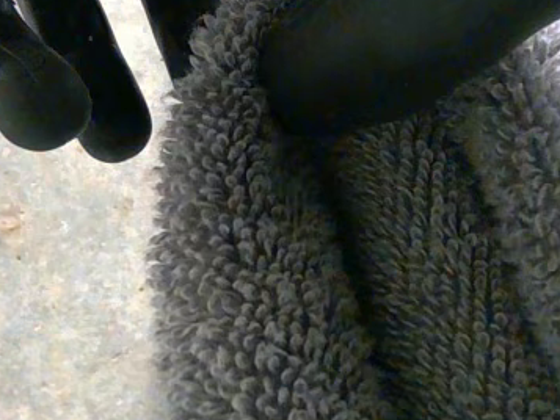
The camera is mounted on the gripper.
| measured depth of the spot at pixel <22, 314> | 22.6 inches. |
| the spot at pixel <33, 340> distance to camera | 22.6 inches. |
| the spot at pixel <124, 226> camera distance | 24.1 inches. |
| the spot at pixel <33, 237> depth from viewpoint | 22.9 inches. |
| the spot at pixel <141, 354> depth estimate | 23.8 inches. |
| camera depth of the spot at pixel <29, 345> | 22.6 inches. |
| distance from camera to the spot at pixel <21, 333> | 22.5 inches. |
